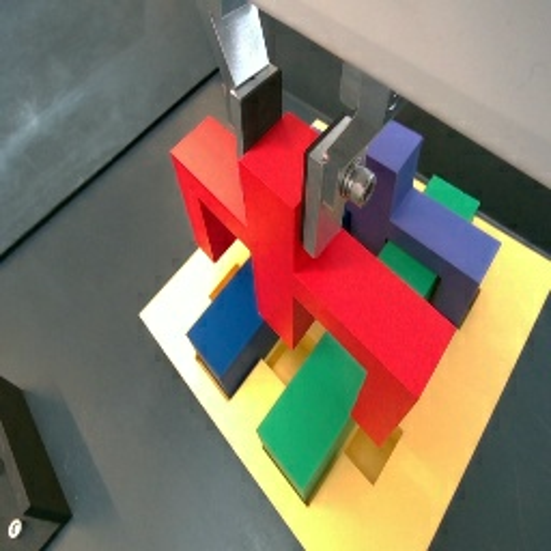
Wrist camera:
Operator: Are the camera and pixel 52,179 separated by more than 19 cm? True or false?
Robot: True
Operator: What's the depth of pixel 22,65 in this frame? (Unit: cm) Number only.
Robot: 40.9
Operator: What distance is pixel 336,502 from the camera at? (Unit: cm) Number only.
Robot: 19.8
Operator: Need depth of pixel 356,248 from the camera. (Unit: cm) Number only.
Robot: 15.9
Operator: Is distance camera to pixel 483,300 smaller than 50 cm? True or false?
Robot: True
